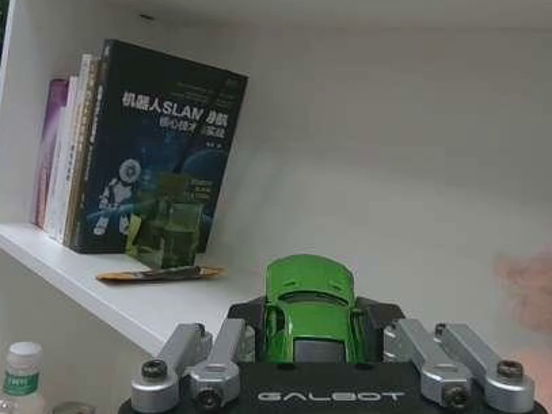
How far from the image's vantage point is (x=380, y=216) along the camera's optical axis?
582mm

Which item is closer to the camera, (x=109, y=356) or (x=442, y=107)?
(x=442, y=107)

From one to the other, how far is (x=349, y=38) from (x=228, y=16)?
17.3cm

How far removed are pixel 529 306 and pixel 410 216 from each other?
7.69 inches

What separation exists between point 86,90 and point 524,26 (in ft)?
1.616

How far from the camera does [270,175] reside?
2.280 feet

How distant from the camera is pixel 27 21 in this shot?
0.693 metres

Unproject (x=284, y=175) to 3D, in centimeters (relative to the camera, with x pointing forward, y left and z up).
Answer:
(68.0, -1.0, 4.0)

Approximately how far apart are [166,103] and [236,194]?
15.6 centimetres

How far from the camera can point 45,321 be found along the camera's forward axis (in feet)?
2.650

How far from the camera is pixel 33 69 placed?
2.339ft

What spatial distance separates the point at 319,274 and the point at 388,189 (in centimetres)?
37.2

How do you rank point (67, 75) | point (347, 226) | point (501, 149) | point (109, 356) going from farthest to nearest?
point (109, 356)
point (67, 75)
point (347, 226)
point (501, 149)

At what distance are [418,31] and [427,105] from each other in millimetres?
80

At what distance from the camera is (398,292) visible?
0.565 meters

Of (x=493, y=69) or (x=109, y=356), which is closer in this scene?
(x=493, y=69)

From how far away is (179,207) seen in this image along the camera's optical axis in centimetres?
62.2

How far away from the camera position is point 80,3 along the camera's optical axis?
0.737 meters

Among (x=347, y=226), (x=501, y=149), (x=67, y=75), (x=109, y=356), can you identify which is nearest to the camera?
(x=501, y=149)

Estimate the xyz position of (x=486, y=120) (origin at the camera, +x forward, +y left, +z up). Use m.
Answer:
(0.505, -0.202, 0.084)

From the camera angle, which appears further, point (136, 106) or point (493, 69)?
point (136, 106)

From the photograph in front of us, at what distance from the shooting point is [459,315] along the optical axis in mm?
518

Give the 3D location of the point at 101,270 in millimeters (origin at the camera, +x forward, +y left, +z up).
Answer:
(597, 195, -71)
